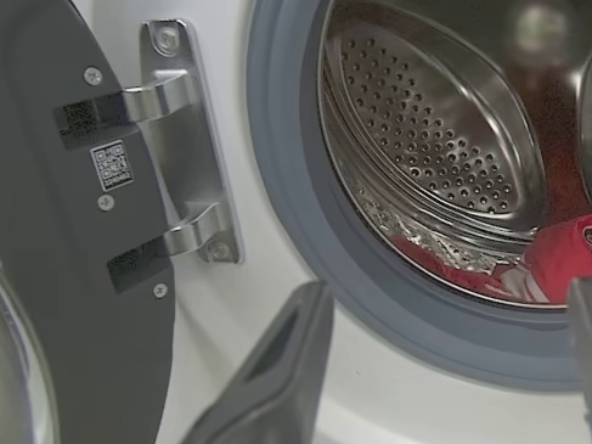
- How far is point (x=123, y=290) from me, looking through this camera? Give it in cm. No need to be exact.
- 33 cm.
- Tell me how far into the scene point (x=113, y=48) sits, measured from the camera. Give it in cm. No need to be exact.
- 35 cm.
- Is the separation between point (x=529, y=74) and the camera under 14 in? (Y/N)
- N.
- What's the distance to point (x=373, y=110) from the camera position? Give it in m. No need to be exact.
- 0.73 m.
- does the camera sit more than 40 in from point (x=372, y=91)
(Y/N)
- N.
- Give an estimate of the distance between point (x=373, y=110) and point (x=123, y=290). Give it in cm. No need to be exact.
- 47 cm.
